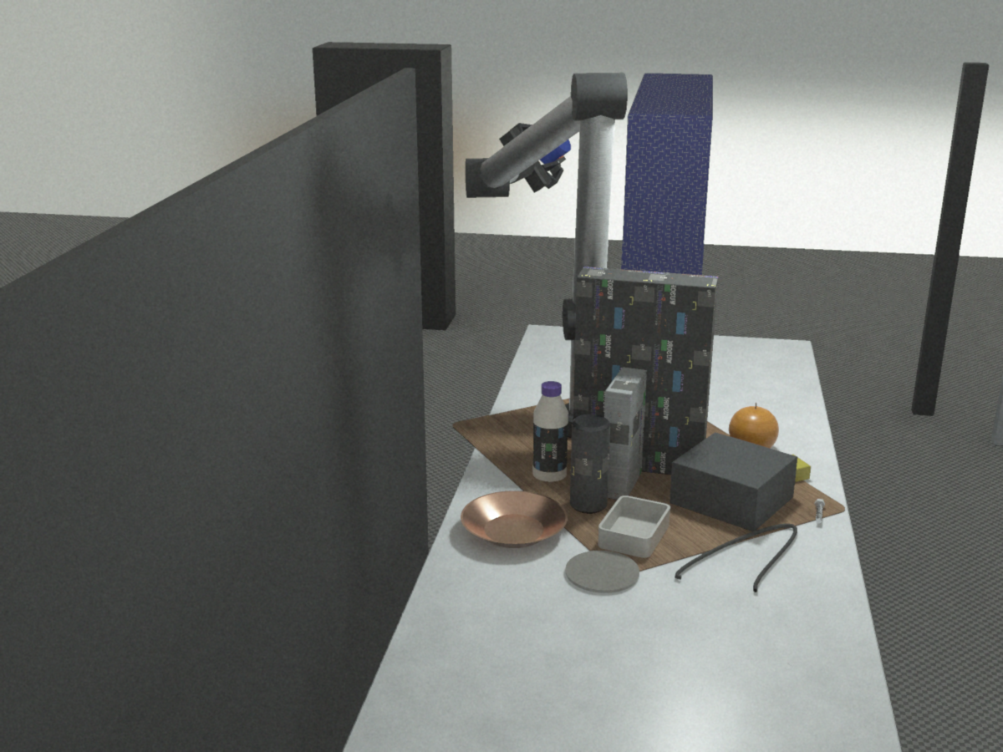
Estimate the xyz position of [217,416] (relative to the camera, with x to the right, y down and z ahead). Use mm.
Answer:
(-338, 48, 1368)

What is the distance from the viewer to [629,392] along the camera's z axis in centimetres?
159.4

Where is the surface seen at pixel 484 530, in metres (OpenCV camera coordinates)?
(-0.023, 0.211, 1.573)

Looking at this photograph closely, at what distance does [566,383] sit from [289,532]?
62.2 centimetres

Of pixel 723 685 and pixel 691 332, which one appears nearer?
pixel 723 685

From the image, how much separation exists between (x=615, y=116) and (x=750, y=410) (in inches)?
19.65

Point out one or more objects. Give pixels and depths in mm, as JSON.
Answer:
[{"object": "plate", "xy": [514, 518], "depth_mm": 1603}, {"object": "bottle", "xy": [550, 434], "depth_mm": 1679}]

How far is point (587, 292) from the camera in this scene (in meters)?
1.65

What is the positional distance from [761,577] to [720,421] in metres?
0.49

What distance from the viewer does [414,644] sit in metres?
1.34

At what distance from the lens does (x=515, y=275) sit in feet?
18.32

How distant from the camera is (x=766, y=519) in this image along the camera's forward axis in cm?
159.6

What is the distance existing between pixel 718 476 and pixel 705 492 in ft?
0.12

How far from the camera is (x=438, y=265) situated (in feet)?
15.61

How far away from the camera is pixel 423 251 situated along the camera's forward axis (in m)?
4.75

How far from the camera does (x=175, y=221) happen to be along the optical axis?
4.009 feet

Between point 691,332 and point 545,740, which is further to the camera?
point 691,332
